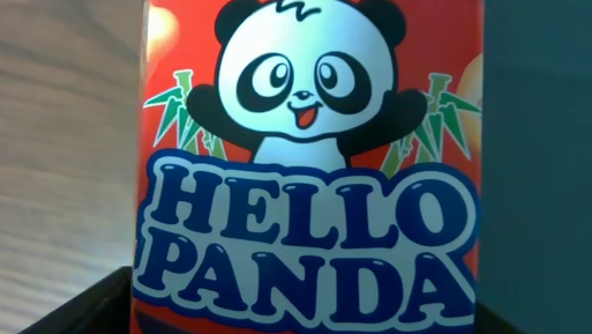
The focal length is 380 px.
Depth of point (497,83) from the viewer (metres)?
I'd estimate 0.239 m.
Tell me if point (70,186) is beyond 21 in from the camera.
nope
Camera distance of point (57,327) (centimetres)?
6.1 cm or so.
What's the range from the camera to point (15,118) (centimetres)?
It's roughly 23.7 cm from the lens.
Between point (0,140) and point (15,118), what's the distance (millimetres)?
That's roughly 18 mm.
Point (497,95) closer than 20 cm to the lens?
nope
